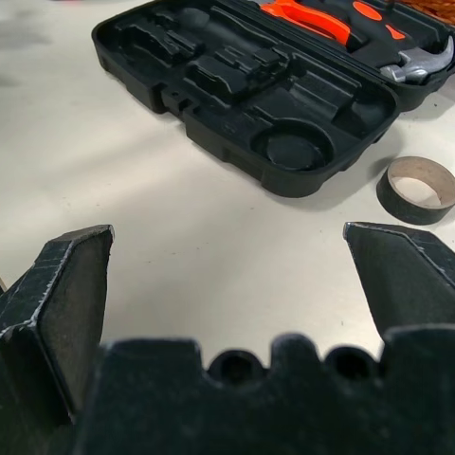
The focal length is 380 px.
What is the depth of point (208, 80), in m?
0.299
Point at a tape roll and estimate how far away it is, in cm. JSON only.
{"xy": [423, 170], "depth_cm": 27.3}
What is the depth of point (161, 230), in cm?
23.6
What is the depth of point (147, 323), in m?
0.198
